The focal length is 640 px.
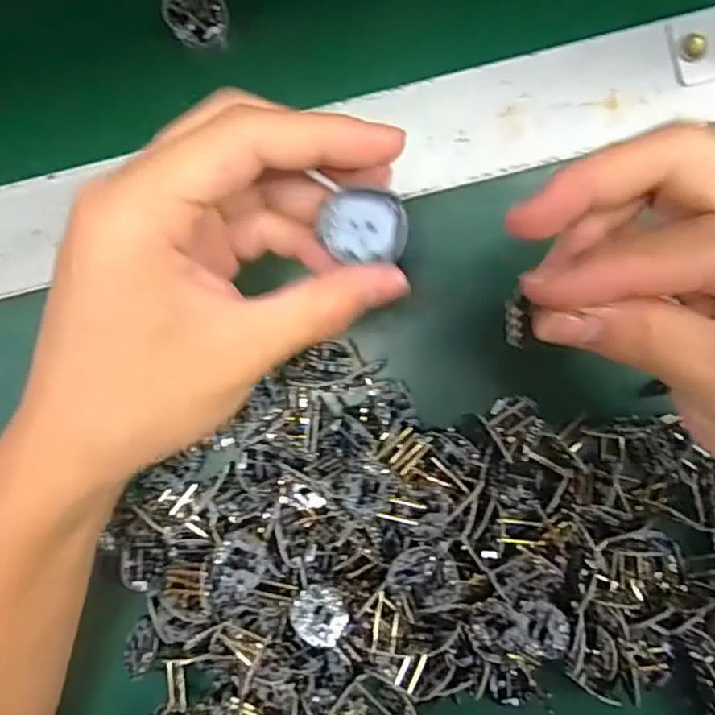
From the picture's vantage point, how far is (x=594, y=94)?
288mm

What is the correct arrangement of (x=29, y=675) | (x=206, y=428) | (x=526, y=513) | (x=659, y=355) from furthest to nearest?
(x=526, y=513) → (x=29, y=675) → (x=206, y=428) → (x=659, y=355)

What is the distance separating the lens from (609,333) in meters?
0.17

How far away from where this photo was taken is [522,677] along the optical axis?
11.62 inches

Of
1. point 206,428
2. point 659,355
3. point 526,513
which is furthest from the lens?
point 526,513

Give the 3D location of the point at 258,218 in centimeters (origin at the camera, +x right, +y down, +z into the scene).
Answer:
(-3.3, -4.6, 21.3)

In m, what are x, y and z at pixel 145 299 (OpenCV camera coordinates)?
(-0.055, -0.015, 0.168)

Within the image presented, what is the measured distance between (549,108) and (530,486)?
0.17 m

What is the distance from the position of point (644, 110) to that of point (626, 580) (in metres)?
0.21

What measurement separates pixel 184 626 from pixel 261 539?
0.170ft

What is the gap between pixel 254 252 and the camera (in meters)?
0.22

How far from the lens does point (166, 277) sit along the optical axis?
0.554 feet

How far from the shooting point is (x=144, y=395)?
0.18 metres

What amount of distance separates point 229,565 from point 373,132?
7.19 inches

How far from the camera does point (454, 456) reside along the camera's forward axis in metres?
0.27

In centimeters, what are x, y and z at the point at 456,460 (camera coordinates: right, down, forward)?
(4.2, 4.3, 27.1)

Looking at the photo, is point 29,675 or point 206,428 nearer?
point 206,428

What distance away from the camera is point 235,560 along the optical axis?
0.878 ft

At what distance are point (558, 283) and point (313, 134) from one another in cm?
7.6

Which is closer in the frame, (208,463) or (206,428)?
(206,428)

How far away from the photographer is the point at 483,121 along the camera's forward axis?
28.9 centimetres

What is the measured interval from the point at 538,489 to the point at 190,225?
19.1 cm

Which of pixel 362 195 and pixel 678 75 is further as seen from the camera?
pixel 678 75
